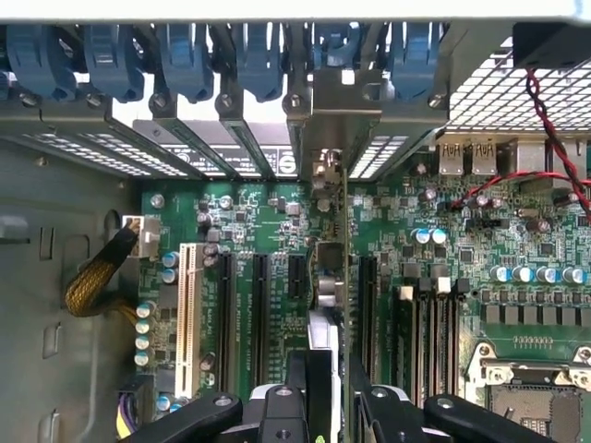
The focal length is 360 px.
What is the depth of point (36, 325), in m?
0.149
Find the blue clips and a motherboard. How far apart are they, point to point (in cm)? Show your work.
Blue clips: at (185, 64), depth ≈ 9.5 cm
Motherboard: at (250, 221), depth ≈ 21.8 cm
Gap across the image ≈ 4.0 cm
Depth gap = 21.8 − 9.5 = 12.3 cm
Distance = √(gap across the image² + depth gap²) = √(4.0² + 12.3²) = 12.9 cm
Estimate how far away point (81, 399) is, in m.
0.178
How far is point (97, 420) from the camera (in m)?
0.191
